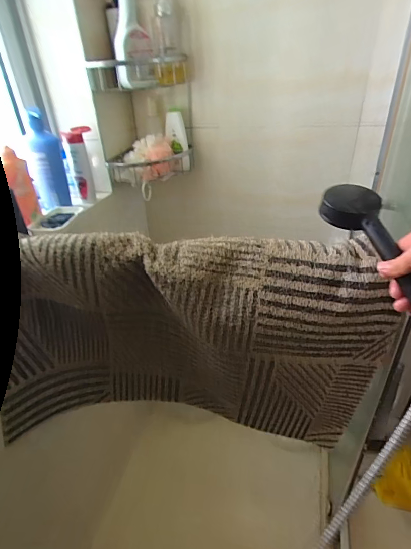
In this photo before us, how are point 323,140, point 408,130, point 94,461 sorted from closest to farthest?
point 408,130 < point 323,140 < point 94,461

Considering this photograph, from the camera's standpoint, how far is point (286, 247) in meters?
0.571

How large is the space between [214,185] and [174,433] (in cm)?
91.4

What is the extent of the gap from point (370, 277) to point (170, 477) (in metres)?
1.039

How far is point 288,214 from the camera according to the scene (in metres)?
1.041

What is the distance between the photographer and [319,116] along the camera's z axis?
0.887 meters

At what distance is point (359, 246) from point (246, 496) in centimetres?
99.2

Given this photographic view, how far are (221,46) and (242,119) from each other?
0.595 ft

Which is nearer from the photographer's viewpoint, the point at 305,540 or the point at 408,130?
the point at 408,130

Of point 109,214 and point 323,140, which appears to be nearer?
point 323,140

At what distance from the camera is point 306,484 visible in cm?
110.4

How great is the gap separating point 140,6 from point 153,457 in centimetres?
140.3

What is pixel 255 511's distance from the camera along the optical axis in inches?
42.99

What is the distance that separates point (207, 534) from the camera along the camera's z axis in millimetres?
1068

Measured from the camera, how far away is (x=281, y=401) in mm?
709

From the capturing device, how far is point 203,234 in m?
1.140

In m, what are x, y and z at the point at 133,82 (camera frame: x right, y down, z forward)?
(-0.182, -0.487, 0.839)

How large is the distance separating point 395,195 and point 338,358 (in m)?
0.469

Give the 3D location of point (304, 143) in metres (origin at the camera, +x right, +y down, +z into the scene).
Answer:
(0.280, -0.371, 0.934)

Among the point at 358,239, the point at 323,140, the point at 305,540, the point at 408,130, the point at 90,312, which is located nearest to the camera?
the point at 358,239

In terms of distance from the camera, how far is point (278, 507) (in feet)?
3.557

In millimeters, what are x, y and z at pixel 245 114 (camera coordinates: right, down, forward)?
(112, -447, 923)

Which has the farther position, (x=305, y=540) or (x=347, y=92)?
(x=305, y=540)
